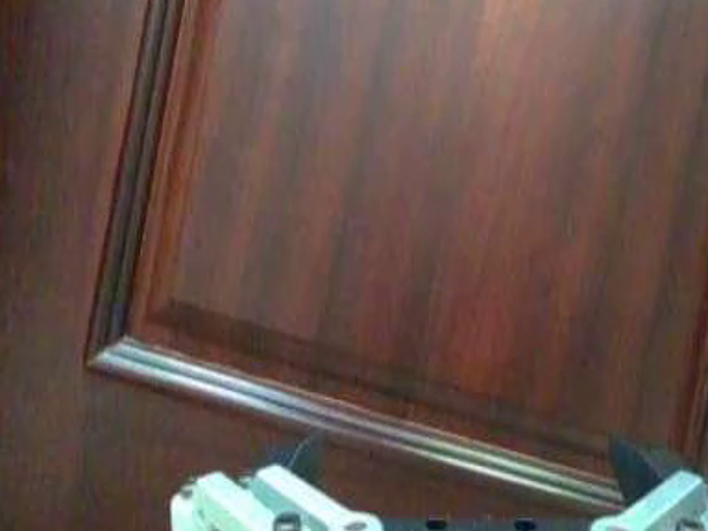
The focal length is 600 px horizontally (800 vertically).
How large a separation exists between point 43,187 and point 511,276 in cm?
30.2

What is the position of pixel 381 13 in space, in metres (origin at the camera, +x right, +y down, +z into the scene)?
(0.020, -0.124, 0.396)

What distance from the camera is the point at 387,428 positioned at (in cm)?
39.6

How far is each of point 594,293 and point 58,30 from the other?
368mm

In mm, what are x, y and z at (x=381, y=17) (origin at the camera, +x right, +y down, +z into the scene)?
(20, -123, 396)

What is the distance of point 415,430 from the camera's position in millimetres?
396

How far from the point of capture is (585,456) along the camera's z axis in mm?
390

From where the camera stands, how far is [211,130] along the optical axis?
0.405 metres

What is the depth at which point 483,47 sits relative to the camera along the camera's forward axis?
391mm

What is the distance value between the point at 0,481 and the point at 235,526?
0.341m

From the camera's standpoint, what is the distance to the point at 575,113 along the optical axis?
0.387 m

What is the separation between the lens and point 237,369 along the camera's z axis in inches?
15.99

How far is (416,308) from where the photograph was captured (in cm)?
39.7

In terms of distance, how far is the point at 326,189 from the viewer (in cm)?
40.0

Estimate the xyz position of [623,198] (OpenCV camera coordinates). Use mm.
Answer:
(183, -34, 385)

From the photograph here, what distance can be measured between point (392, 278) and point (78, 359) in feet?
0.665

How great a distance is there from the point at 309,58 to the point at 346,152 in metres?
0.052

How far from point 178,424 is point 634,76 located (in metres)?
0.347
